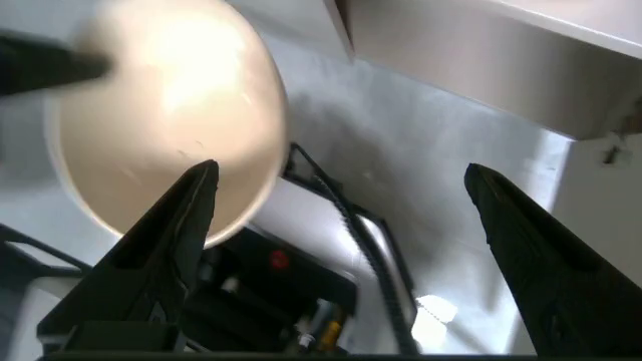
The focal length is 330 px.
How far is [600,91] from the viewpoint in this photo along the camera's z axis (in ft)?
1.594

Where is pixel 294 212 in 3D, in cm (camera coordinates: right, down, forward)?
(-3.8, 5.0, 50.4)

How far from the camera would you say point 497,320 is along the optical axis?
2.218ft

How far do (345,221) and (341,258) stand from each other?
60mm

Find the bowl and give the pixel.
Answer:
[165, 119]

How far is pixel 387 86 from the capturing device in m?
0.701

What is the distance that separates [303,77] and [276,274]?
43.9 centimetres

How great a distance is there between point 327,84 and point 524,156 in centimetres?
42.9

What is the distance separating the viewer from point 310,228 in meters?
0.499

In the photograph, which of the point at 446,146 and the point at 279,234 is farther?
the point at 446,146

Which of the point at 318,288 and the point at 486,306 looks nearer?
the point at 318,288

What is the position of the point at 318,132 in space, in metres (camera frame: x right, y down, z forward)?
(-0.002, -0.104, 0.742)

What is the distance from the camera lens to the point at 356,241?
467mm

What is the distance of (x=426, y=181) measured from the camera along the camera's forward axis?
69.4 centimetres

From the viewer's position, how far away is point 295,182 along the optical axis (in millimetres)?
503

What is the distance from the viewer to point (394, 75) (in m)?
0.696

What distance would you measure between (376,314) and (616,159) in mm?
368

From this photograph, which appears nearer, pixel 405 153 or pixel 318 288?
pixel 318 288
